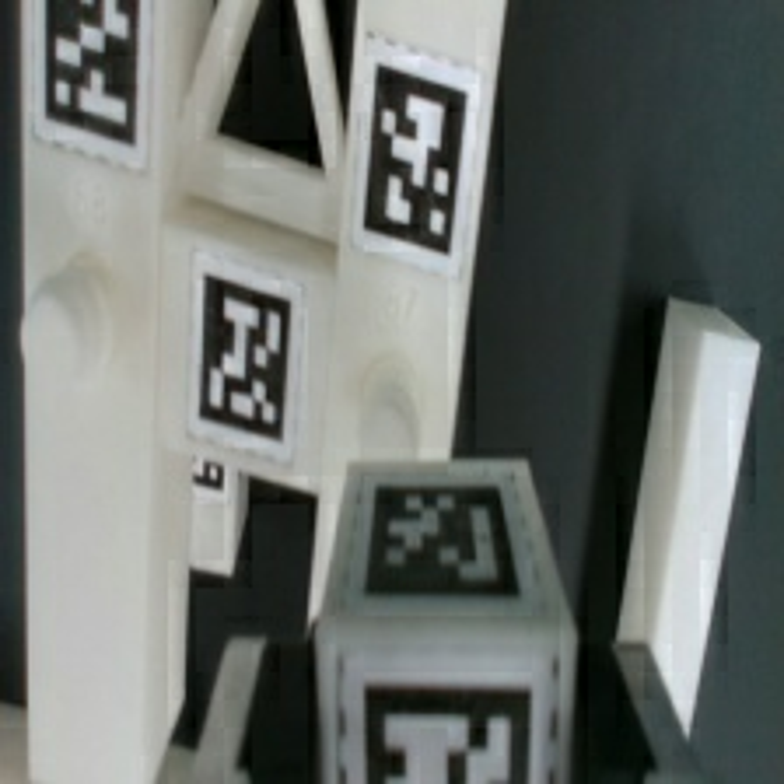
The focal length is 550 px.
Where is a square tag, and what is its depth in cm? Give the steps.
Location: (246, 341)
Opposite edges: (195, 355), (299, 358)
Span in the image = sqrt((299 - 195)**2 + (358 - 355)**2) = 104 px
Physical span ~ 2.5 cm
Depth = focal length * physical span / span in the image = 550 * 2.5 / 104 = 13.2 cm
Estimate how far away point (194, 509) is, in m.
0.219
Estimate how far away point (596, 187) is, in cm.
21.9
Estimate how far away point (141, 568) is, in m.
0.138
